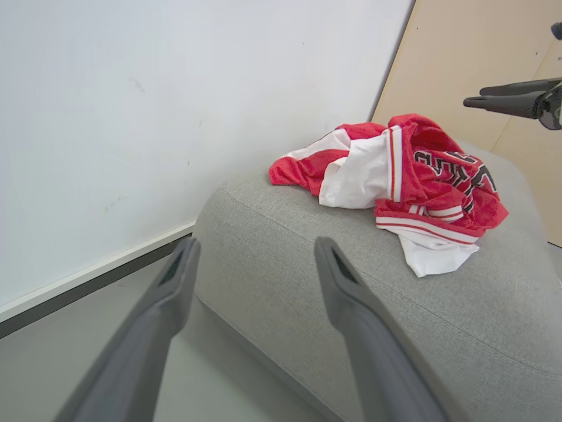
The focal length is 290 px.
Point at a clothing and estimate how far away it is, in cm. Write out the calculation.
Location: (401, 176)
Endpoints: (325, 135), (482, 234)
Apparent size = sqrt((482 - 325)**2 + (234 - 135)**2) = 186 px
Physical size ~ 25.1 cm
Distance = focal length * physical size / apparent size = 290 * 25.1 / 186 = 39.1 cm
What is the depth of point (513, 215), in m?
0.48
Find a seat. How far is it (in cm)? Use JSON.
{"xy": [401, 305], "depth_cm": 33.6}
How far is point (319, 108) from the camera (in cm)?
108.2
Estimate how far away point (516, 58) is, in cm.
105.8
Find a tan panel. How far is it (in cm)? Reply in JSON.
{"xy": [518, 58], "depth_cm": 105.3}
